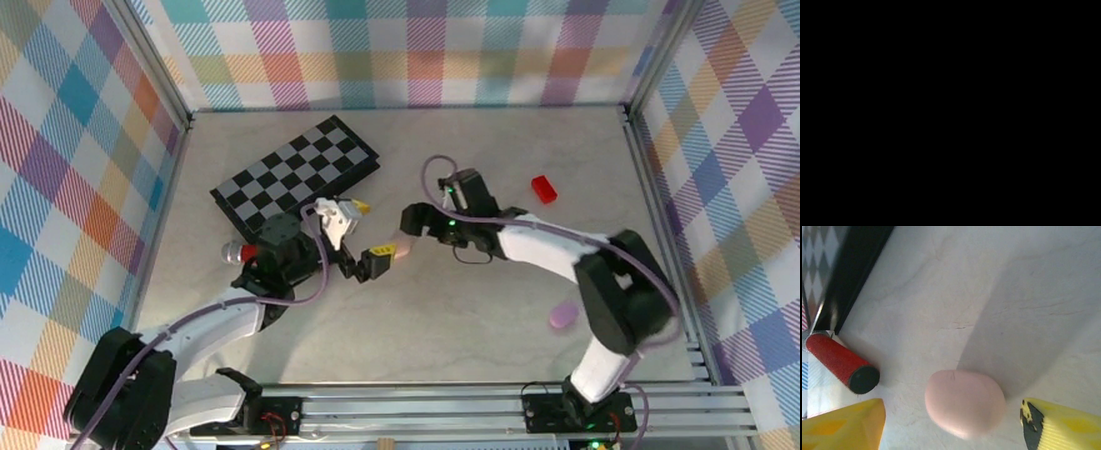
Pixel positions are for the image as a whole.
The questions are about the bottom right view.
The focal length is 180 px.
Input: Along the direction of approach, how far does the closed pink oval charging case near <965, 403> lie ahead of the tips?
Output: 17 mm.
